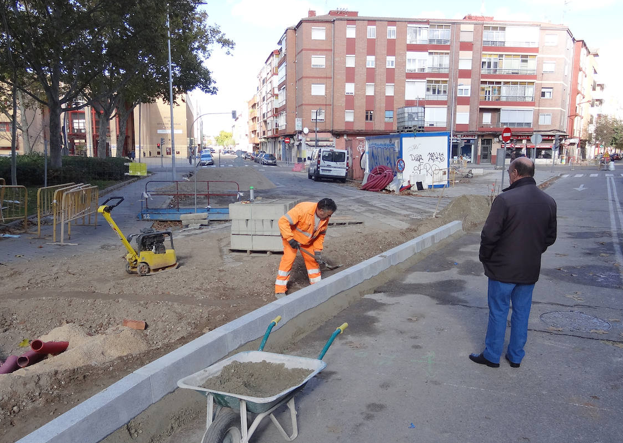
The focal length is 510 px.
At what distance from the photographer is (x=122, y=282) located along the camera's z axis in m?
7.39

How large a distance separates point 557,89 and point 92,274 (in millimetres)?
65385

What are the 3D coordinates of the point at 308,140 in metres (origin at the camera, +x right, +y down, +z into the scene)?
(-0.41, -9.55, 60.33)

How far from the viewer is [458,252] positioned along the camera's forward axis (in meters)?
10.1

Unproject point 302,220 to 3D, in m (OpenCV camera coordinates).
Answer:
(-0.12, 0.00, 6.50)

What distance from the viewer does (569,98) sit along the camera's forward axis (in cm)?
6976

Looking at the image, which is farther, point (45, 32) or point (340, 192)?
point (340, 192)

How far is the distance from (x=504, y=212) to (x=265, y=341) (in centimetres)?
224

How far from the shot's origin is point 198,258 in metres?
9.31

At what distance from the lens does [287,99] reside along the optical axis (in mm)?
67985

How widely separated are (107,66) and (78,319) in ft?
70.5

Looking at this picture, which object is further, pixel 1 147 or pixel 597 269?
pixel 1 147

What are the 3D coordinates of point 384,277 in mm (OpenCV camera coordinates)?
(1116, 865, 7816)

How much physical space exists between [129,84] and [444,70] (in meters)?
38.6

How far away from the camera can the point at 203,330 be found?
5.51m

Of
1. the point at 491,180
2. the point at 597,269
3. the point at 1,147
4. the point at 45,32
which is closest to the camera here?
the point at 597,269

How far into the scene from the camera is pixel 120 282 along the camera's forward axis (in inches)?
292

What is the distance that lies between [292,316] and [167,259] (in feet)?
11.3

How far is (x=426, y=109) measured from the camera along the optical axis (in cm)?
5976

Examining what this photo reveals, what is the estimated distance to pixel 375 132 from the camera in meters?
59.7

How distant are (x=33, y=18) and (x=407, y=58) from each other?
4659cm

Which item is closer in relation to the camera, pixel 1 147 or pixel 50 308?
pixel 50 308

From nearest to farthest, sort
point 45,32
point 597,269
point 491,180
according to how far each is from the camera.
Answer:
point 597,269
point 45,32
point 491,180
